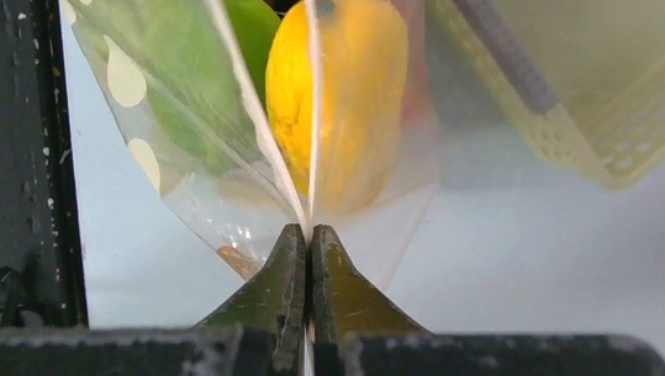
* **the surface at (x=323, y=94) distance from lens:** 5.7 inches
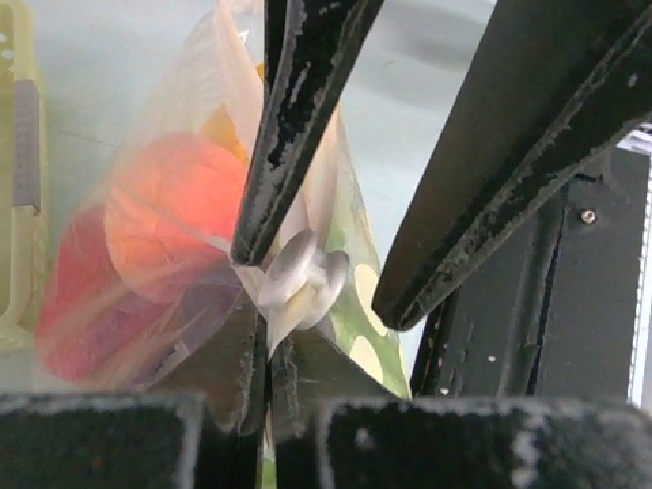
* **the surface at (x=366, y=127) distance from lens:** 17.2 inches
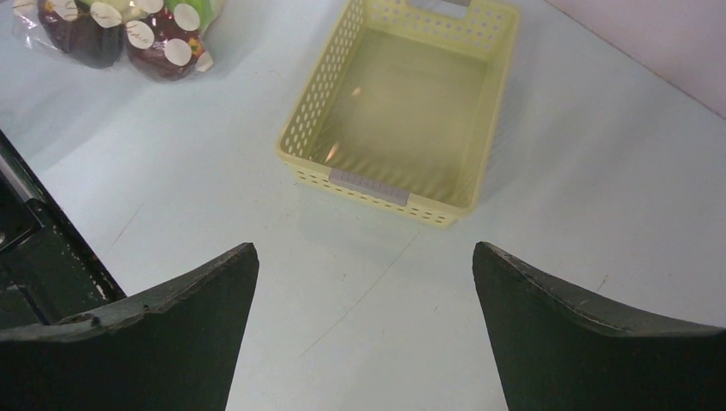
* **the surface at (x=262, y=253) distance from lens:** 16.5 inches
